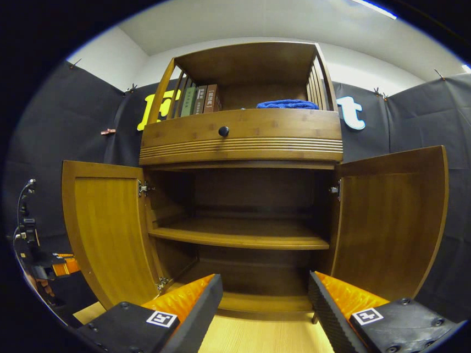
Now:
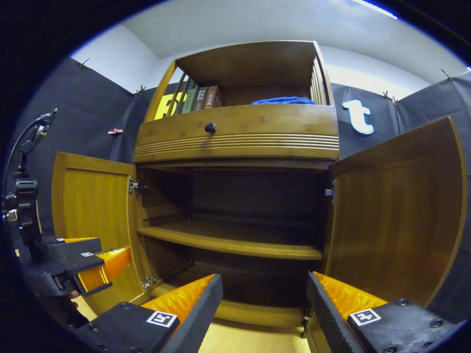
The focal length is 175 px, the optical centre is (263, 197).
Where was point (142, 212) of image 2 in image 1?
[151, 214]
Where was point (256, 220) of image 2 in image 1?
[259, 214]
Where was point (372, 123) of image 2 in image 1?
[363, 119]
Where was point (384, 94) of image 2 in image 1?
[375, 90]
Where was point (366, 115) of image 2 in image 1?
[358, 111]
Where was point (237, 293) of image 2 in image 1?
[248, 285]
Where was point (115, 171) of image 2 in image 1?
[123, 176]
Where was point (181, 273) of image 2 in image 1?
[189, 270]
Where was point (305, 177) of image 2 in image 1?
[304, 173]
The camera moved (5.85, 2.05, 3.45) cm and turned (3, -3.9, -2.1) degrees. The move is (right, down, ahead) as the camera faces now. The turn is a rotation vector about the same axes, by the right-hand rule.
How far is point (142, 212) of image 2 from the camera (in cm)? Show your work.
Same point in image 1: (151, 214)
Lens distortion: too large to triangulate
Estimated depth ≈ 45.5 cm
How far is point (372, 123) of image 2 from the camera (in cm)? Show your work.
Same point in image 1: (363, 119)
Lens distortion: too large to triangulate
Estimated depth ≈ 86.9 cm
